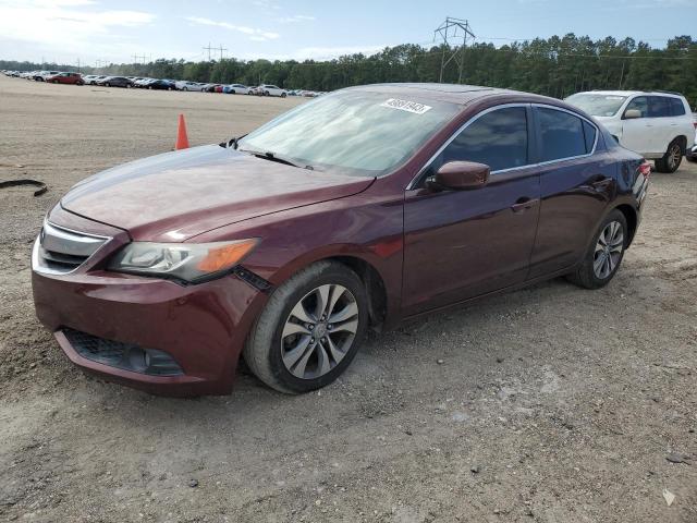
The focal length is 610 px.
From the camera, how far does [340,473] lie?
9.19 feet

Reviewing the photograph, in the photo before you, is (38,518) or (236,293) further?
(236,293)

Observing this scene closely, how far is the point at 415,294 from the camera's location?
146 inches

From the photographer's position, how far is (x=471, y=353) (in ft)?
13.4

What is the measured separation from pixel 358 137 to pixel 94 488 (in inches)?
99.2

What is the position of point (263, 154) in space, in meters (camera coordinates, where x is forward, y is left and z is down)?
(4.10, 0.57, -0.72)

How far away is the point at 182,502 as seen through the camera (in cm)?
254

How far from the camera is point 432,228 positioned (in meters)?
3.66

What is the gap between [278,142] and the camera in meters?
4.30

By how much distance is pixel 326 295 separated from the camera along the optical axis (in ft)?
10.7

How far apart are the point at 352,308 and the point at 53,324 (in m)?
1.54

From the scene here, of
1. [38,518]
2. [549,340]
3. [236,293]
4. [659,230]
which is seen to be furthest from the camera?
[659,230]

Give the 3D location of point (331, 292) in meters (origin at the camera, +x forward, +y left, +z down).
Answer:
(3.30, 0.09, 0.17)

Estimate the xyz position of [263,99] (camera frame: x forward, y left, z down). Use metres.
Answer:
(64.81, 9.07, -17.16)

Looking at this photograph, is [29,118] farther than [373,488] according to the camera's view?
Yes

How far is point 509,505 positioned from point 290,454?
1018 millimetres

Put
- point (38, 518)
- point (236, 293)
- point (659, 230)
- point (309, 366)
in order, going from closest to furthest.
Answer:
point (38, 518)
point (236, 293)
point (309, 366)
point (659, 230)

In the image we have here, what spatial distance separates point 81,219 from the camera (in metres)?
3.10

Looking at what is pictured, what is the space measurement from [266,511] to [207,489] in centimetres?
29

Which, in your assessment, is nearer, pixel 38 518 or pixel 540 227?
pixel 38 518

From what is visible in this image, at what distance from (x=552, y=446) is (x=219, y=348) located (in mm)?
1752

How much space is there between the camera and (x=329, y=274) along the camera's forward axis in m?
3.23

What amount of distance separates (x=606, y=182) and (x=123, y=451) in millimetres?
4178
